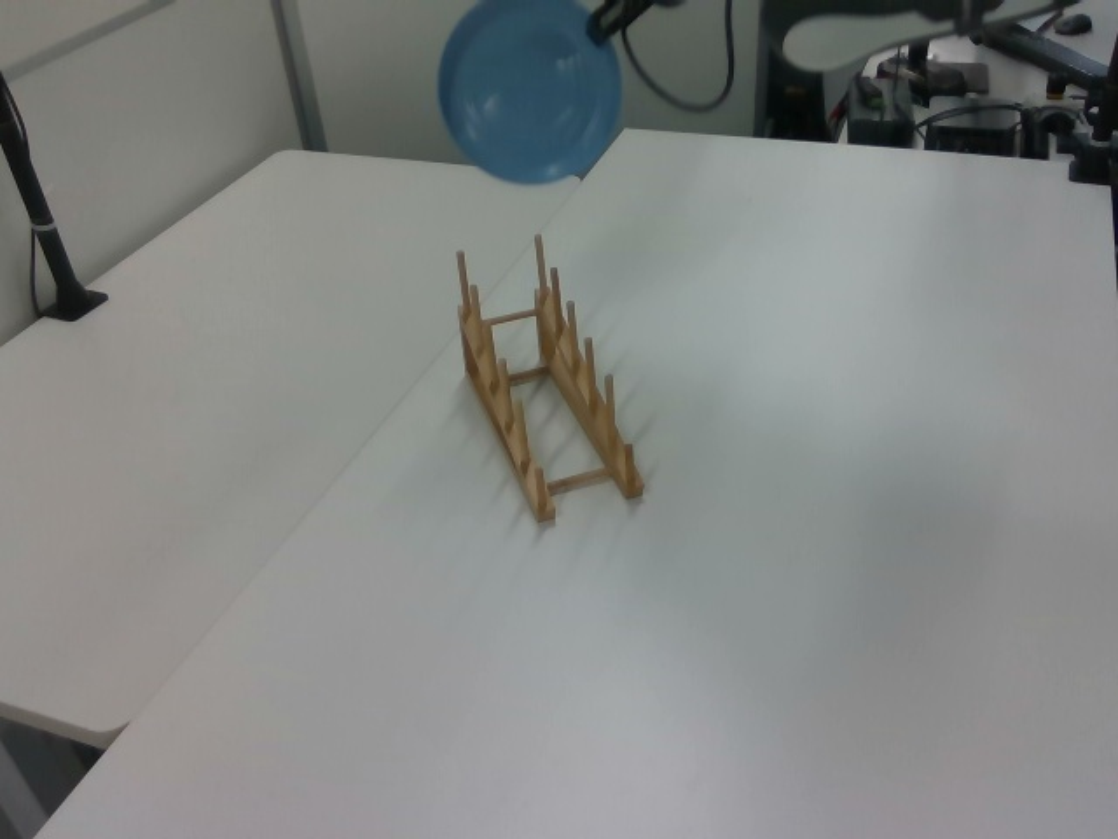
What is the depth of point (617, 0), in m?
1.030
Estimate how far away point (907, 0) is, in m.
0.841
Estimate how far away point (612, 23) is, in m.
1.037
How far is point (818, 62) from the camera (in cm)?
90.0
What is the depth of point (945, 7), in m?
0.841
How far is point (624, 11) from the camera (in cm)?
103.2
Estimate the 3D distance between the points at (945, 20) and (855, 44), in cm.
7.1
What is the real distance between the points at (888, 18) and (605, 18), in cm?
29.0
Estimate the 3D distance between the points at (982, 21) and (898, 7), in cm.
7.0
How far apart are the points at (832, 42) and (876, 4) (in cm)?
4.4
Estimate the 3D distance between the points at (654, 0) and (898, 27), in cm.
25.0
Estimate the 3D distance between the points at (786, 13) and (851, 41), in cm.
5.8
